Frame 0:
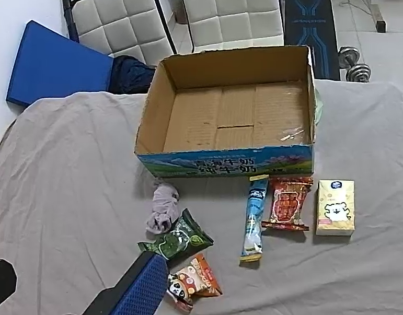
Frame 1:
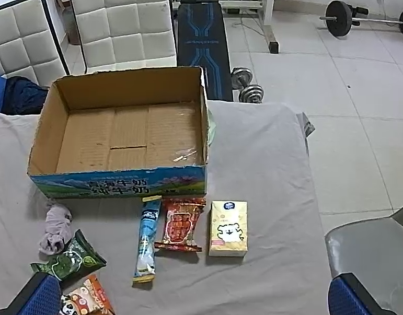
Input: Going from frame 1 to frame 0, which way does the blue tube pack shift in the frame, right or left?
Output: right
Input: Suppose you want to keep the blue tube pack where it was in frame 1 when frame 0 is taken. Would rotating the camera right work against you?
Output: no
